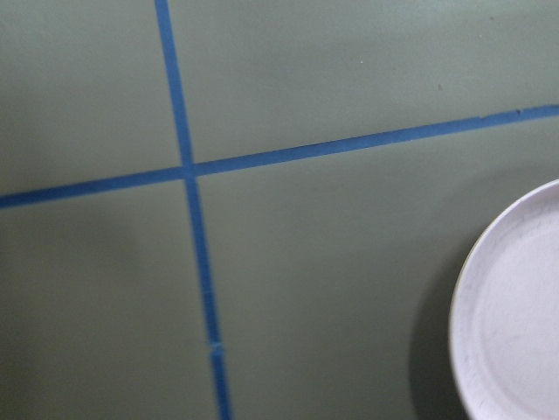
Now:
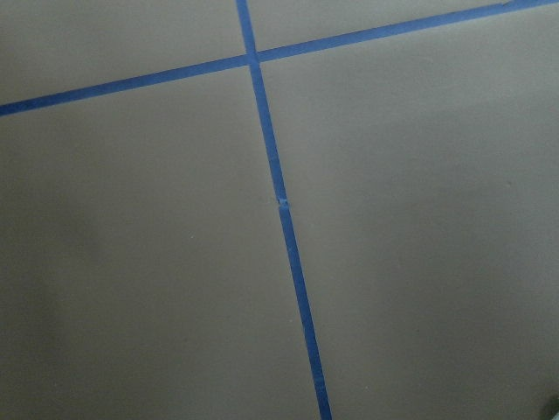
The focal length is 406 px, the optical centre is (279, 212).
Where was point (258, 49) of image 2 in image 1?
[195, 161]
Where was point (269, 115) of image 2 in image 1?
[205, 240]
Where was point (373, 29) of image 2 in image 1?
[332, 142]
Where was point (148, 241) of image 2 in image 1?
[48, 391]
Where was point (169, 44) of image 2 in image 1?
[85, 149]
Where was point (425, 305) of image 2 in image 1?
out of view
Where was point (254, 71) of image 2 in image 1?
[190, 186]
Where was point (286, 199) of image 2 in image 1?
[220, 342]
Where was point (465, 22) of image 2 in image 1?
[439, 138]
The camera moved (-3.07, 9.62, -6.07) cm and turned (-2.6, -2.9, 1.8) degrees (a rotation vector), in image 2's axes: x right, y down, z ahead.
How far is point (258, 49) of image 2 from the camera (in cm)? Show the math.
Match in image 1: (195, 161)
Lens distortion: small
Corrected for the turn = (195, 161) rotated by (2.6, 2.9, -1.8) degrees = (214, 145)
Shift in y = 145 - 49 = 96 px
Pixels from centre = 145 - 212 = -67 px
Depth = (focal length * move down - pixels from centre * move ahead) / shift = (406 * 9.62 - (-67) * (-6.07)) / 96 = (3905.72 - 406.69) / 96 = 3499.03 / 96 = 36.4 cm
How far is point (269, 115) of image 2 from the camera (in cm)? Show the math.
Match in image 1: (205, 240)
Lens distortion: small
Corrected for the turn = (205, 240) rotated by (2.6, 2.9, -1.8) degrees = (227, 223)
Shift in y = 223 - 115 = 108 px
Pixels from centre = 223 - 212 = 11 px
Depth = (focal length * move down - pixels from centre * move ahead) / shift = (406 * 9.62 - 11 * (-6.07)) / 108 = (3905.72 - (-66.77)) / 108 = 3972.49 / 108 = 36.8 cm
